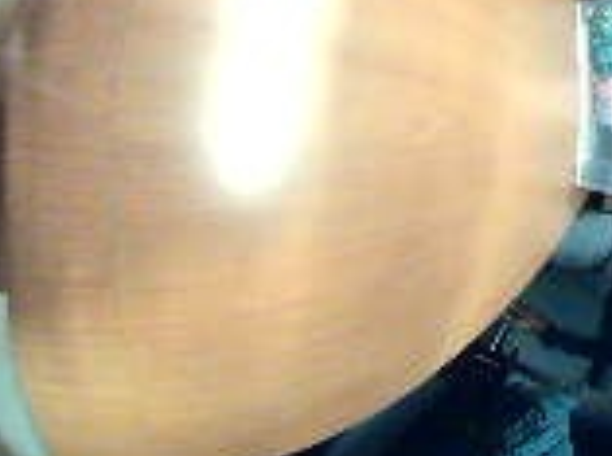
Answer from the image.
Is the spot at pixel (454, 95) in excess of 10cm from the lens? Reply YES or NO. YES
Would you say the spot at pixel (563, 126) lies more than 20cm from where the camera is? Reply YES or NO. YES
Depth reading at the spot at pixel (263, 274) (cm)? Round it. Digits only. 15
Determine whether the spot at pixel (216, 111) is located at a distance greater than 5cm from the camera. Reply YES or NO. YES
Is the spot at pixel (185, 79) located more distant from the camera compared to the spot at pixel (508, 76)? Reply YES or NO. NO
